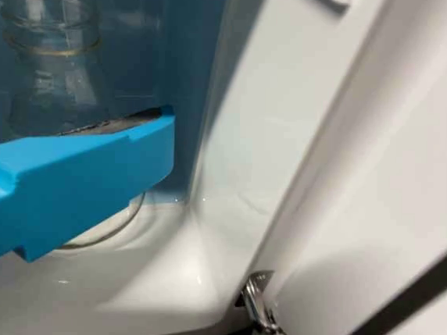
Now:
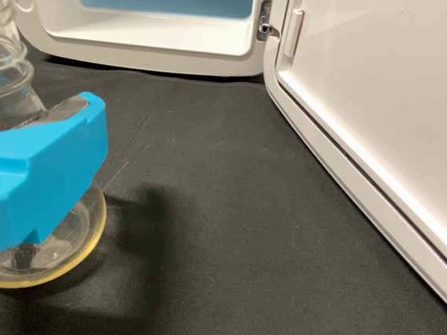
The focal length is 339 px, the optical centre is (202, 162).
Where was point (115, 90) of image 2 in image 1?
out of view
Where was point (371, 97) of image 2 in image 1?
out of view
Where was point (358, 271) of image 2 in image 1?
out of view
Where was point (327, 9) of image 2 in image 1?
out of view
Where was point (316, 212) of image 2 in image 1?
out of view
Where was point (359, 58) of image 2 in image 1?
out of view
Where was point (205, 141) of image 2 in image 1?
out of view
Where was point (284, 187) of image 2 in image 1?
out of view
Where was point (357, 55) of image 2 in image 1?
out of view
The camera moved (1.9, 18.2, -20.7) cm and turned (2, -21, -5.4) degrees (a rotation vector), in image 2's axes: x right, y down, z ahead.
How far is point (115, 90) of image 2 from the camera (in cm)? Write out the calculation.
Same point in image 1: out of view, so can't triangulate
Depth by eye ≈ 34.6 cm
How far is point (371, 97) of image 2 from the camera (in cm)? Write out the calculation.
Same point in image 1: out of view, so can't triangulate
Depth by eye ≈ 21.6 cm
